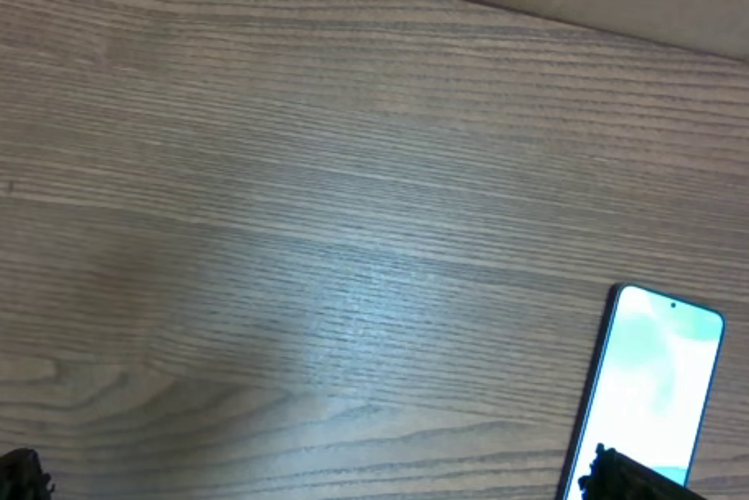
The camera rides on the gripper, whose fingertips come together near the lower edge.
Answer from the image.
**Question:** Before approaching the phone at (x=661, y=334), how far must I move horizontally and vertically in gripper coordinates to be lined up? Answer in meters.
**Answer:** right by 0.224 meters, down by 0.094 meters

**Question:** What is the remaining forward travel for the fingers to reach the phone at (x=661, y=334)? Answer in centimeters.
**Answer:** 21.2 centimeters

